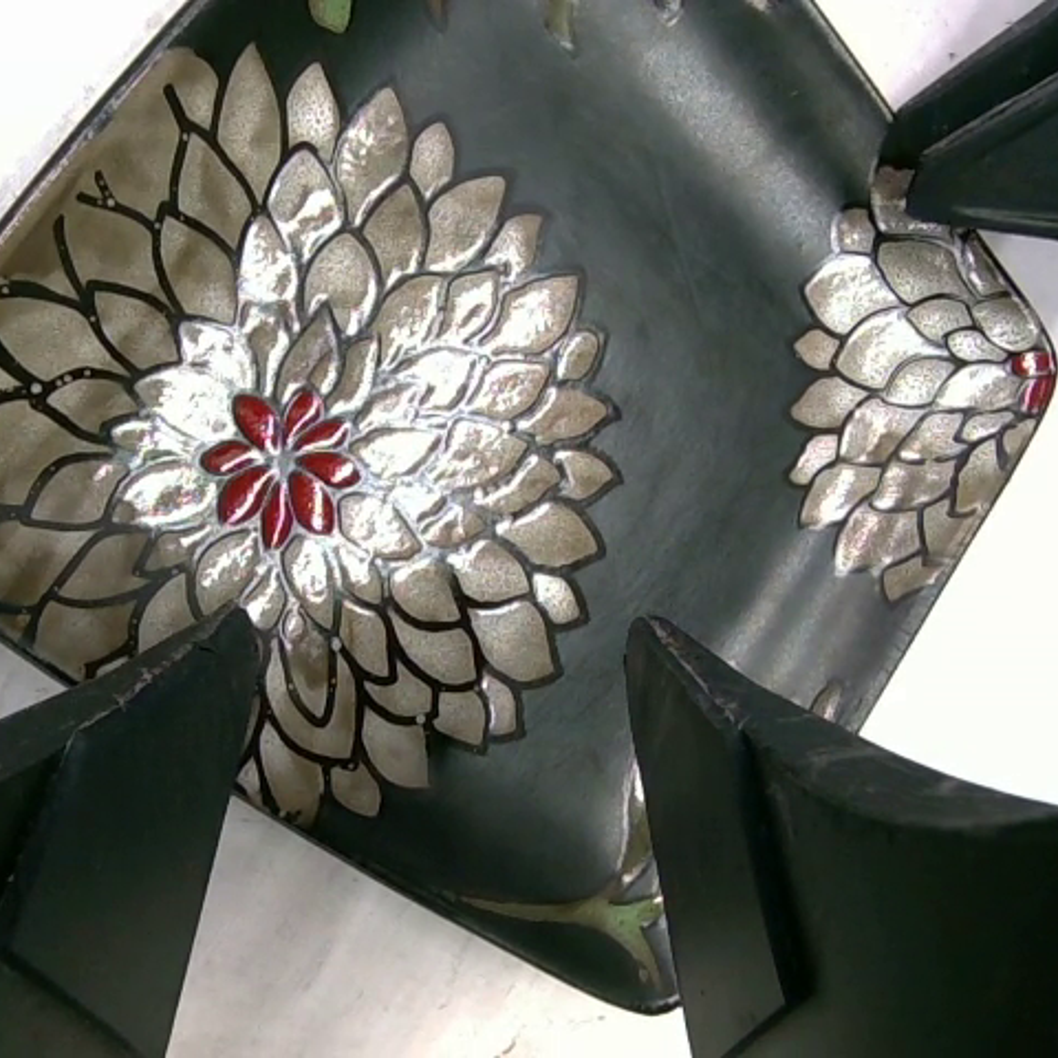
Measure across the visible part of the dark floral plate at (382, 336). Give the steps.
True span ≈ 20.9 cm
Edges: (90, 120), (903, 645)
Apparent span = √((903 − 90)² + (645 − 120)²) = 968 px
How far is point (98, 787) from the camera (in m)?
0.091
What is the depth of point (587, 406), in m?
0.182
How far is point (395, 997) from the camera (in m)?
0.186
